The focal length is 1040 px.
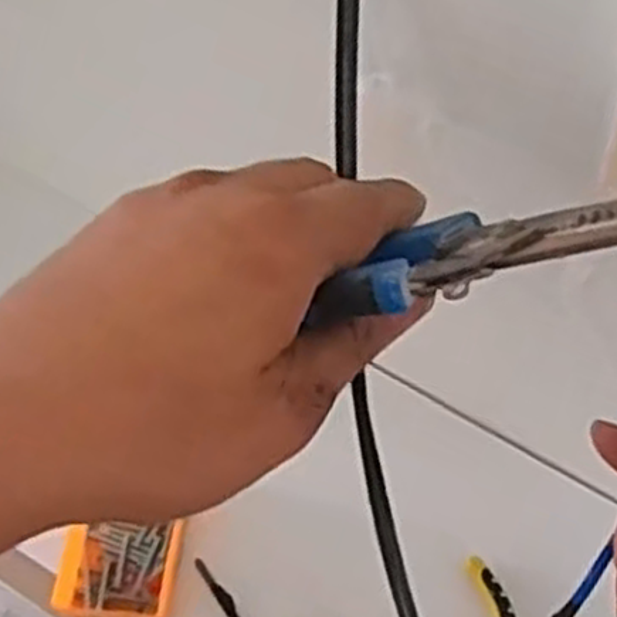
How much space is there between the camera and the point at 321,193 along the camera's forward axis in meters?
0.29

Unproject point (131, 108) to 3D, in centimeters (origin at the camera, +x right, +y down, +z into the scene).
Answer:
(-15.2, -17.2, 93.7)

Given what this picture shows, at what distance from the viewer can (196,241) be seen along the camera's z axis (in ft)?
0.85

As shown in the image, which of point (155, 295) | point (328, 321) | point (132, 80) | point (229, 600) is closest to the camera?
point (155, 295)

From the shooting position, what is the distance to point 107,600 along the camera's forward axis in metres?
0.59

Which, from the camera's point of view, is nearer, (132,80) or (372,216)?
(372,216)

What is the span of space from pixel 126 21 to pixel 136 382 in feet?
2.30

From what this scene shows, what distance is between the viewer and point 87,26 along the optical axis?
35.14 inches

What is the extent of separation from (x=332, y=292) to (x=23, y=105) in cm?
70.2

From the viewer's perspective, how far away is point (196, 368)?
9.84 inches

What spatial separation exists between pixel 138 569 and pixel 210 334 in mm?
384

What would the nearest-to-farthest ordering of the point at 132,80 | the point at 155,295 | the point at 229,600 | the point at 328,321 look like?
the point at 155,295, the point at 328,321, the point at 229,600, the point at 132,80

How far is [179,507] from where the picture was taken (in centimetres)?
25.7

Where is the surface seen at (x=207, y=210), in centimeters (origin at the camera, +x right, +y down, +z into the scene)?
(-2.5, -2.4, 26.6)

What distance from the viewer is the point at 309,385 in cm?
26.9

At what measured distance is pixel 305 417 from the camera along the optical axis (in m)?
0.27

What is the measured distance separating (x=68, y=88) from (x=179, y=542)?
1.565ft

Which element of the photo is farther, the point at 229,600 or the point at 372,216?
the point at 229,600

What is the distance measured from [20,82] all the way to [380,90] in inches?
23.32

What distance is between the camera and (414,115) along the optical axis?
40.4 cm

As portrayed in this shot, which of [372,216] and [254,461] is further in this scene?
[372,216]

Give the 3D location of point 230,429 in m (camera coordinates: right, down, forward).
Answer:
(-0.019, 0.029, 0.253)
